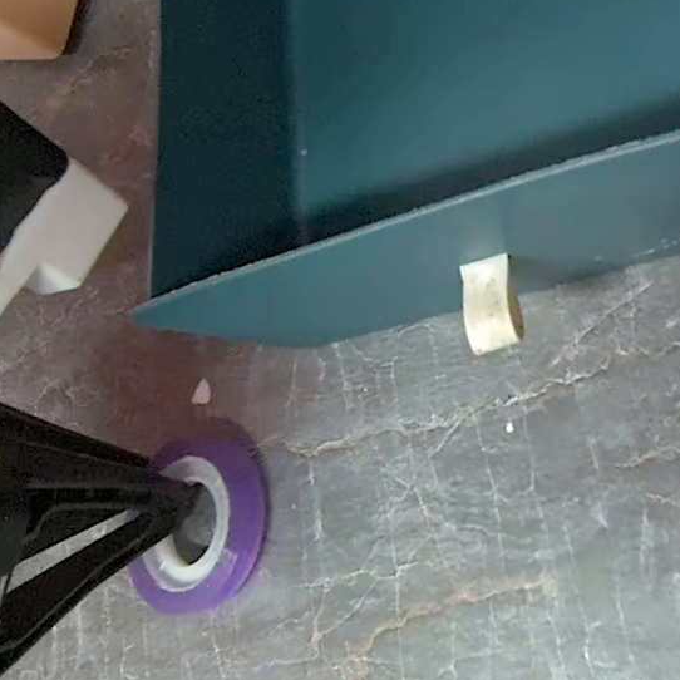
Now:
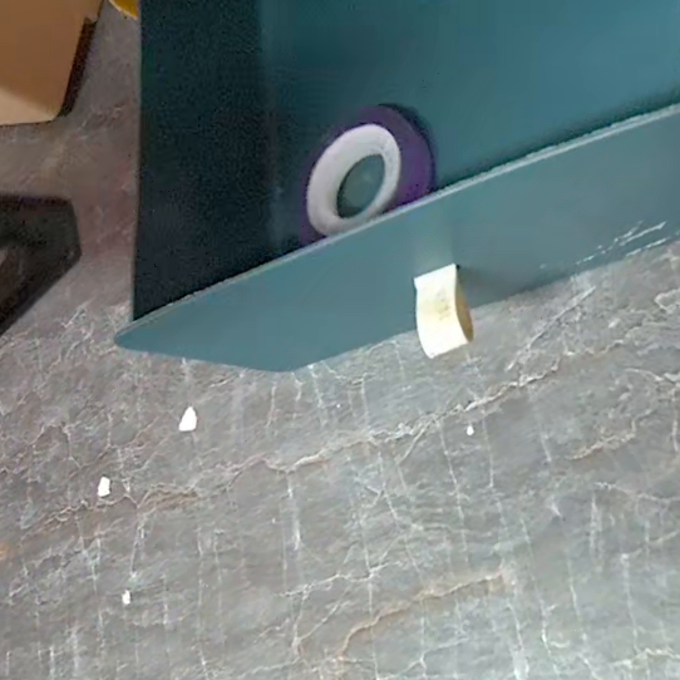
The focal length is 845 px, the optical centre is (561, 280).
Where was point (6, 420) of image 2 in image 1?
[6, 378]
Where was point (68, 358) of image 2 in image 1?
[72, 316]
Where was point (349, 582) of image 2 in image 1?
[374, 579]
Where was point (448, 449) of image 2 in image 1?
[485, 446]
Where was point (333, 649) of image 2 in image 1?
[355, 647]
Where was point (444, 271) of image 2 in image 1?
[494, 261]
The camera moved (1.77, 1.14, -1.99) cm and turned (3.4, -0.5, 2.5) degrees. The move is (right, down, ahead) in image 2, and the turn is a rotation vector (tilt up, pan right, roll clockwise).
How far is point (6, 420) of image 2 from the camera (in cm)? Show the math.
Match in image 1: (6, 378)
Lens distortion: small, but non-square pixels can throw off triangulation
Estimated depth ≈ 37.1 cm
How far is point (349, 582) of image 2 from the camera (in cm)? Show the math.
Match in image 1: (374, 579)
Lens distortion: small, but non-square pixels can throw off triangulation
Estimated depth ≈ 26.9 cm
